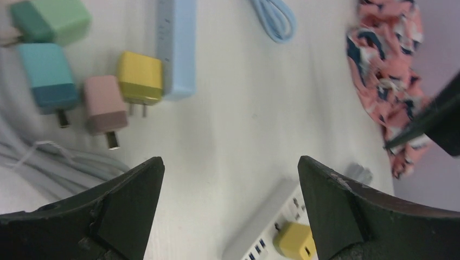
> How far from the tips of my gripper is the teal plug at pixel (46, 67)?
My estimate: 14.9 cm.
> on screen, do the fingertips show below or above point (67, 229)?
The fingertips appear above point (67, 229) in the frame.
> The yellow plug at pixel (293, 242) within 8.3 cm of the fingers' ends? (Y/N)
N
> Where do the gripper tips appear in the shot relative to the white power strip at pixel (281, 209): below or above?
The gripper tips appear above the white power strip at pixel (281, 209) in the shot.
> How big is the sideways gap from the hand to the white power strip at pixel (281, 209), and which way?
About 6.8 cm to the right, I think.
